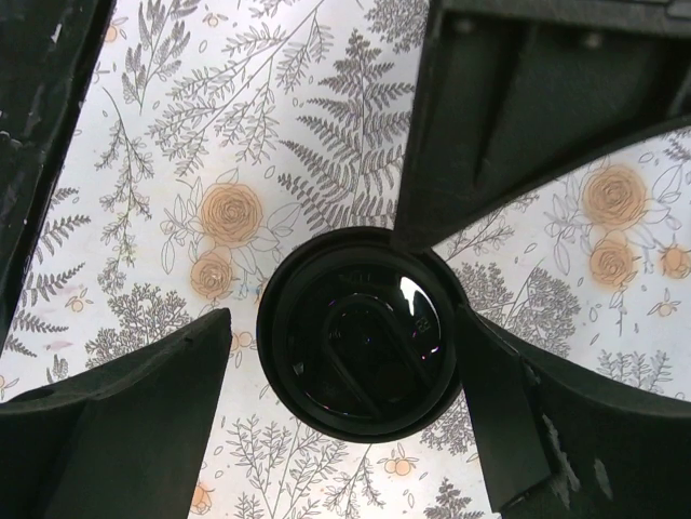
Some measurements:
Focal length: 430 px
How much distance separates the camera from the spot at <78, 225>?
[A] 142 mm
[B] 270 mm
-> [B] 270 mm
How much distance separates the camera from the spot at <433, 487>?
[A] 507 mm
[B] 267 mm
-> [B] 267 mm
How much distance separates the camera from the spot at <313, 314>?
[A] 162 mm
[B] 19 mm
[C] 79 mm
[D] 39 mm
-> [A] 162 mm
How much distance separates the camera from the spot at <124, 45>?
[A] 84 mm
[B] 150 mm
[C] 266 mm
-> [C] 266 mm
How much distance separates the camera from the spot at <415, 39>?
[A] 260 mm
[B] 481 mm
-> [A] 260 mm
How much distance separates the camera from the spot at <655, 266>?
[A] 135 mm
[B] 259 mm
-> [B] 259 mm
